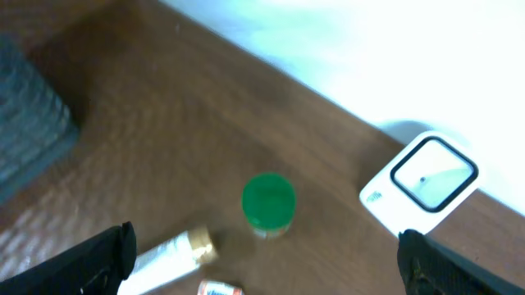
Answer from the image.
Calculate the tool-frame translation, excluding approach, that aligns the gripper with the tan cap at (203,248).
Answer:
Left 7.2 centimetres, then down 18.2 centimetres.
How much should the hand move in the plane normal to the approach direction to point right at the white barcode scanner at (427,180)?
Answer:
Right 20.8 centimetres, then down 10.5 centimetres.
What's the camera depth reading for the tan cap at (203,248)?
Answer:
33.0 centimetres.
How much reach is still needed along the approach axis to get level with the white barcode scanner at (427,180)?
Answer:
21.3 centimetres.
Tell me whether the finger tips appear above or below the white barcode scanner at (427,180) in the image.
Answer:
Below.
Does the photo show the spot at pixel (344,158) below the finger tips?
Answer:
No.
